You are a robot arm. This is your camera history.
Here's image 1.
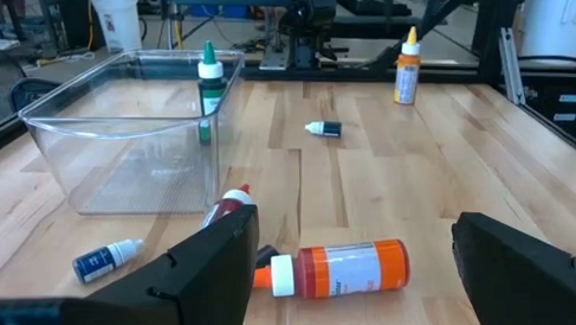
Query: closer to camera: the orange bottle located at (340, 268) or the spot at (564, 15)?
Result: the orange bottle located at (340, 268)
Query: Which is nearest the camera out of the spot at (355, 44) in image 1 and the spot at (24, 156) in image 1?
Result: the spot at (24, 156) in image 1
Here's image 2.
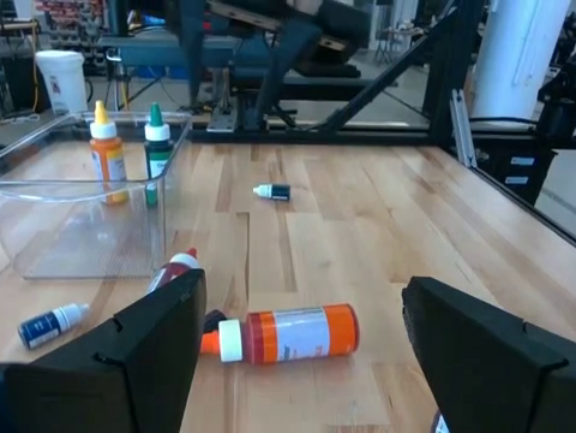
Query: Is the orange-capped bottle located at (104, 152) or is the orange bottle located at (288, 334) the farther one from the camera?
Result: the orange-capped bottle
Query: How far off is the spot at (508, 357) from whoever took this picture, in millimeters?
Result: 68mm
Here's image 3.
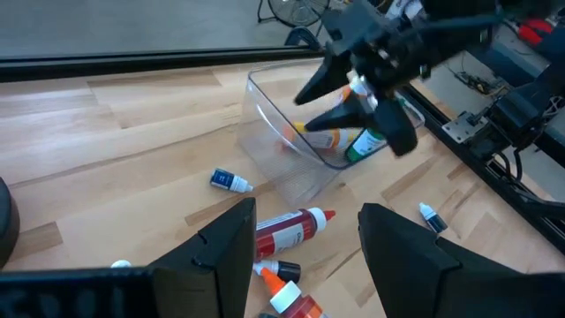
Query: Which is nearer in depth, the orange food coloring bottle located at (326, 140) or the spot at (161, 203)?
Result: the spot at (161, 203)
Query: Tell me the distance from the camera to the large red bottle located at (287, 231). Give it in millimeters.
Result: 307mm
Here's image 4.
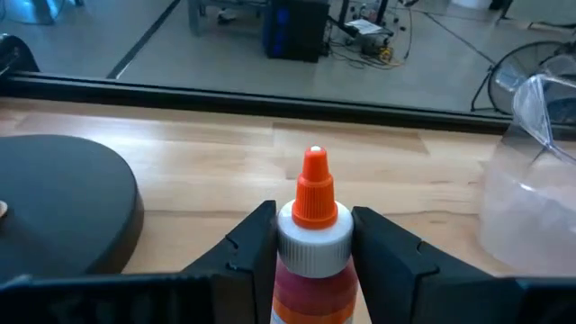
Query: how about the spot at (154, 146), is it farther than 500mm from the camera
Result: no
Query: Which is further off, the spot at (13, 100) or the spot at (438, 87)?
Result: the spot at (438, 87)
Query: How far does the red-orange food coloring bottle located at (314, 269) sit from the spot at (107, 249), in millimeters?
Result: 146mm
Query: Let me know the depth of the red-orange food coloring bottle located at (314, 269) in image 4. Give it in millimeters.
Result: 90mm
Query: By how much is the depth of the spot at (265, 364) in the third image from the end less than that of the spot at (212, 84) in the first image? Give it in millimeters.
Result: 176mm
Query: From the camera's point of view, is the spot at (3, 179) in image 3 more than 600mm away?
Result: no
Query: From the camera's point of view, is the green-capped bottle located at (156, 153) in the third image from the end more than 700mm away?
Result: no
